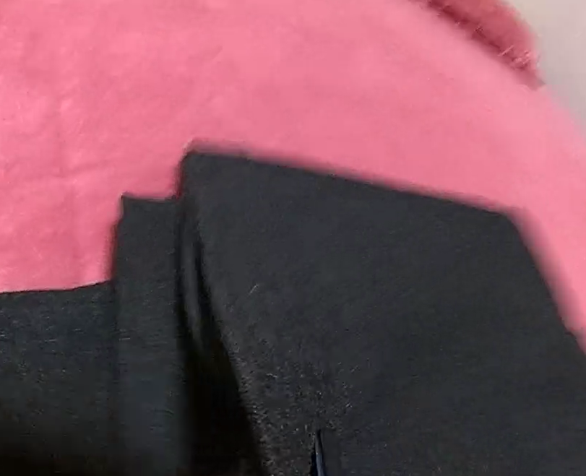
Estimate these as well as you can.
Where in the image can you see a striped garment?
no striped garment in this image
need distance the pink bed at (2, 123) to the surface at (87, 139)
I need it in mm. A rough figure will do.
52
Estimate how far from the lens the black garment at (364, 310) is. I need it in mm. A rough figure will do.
196
